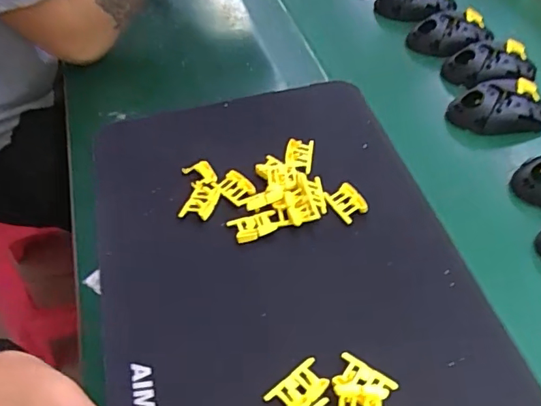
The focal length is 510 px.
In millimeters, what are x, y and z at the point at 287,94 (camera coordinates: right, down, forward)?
(21, -127, 597)

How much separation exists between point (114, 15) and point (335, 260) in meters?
0.386

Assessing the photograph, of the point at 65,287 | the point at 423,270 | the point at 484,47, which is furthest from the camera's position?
the point at 65,287

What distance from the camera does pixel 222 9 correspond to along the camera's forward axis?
0.765m

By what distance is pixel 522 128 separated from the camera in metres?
0.562

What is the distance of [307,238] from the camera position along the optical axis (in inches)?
18.08

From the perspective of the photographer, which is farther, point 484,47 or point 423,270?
point 484,47

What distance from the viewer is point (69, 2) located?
564mm

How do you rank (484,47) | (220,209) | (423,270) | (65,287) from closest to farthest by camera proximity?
1. (423,270)
2. (220,209)
3. (484,47)
4. (65,287)

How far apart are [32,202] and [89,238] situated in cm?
35.6

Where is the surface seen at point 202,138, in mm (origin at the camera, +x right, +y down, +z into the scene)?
(-71, -68, 553)

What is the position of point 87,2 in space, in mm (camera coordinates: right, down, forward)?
(-192, -213, 568)

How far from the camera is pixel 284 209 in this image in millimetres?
467

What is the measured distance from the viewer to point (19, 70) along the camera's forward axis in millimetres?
674

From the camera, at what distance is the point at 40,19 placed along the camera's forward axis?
56.8 cm

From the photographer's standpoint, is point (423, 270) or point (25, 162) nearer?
point (423, 270)

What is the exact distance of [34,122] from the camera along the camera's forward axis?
725mm

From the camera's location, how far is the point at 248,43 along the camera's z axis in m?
0.714

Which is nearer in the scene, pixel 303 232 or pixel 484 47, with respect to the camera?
pixel 303 232

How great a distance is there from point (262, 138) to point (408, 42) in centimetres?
27.7

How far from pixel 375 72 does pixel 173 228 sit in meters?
0.444

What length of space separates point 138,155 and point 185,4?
35.2cm

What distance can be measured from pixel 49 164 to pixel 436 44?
1.847ft
